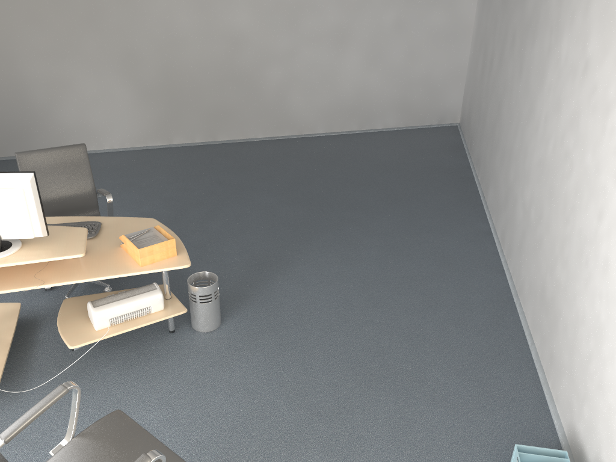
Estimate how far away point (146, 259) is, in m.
3.192
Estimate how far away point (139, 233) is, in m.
3.269
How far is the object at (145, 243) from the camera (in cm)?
319.7
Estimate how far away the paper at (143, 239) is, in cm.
320.5
